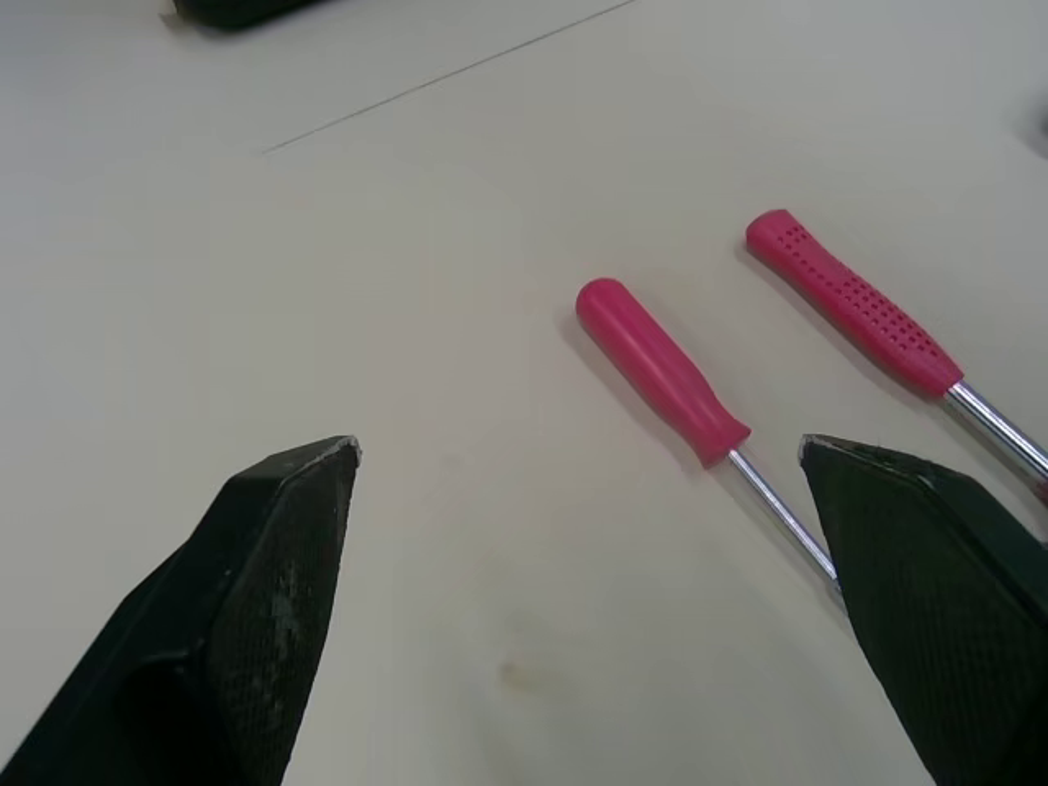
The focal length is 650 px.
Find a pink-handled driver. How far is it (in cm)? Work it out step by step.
Position in the image: (657, 367)
Edge pixels: (696, 451), (734, 417)
Size in pixels = √((734 − 696)² + (451 − 417)²) = 51 px
Actual size ≈ 1.8 cm
Depth = focal length × actual size ÷ size in pixels = 650 × 1.8 ÷ 51 = 22.9 cm
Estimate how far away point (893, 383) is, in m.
0.247
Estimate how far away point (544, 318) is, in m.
0.265
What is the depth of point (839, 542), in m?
0.090
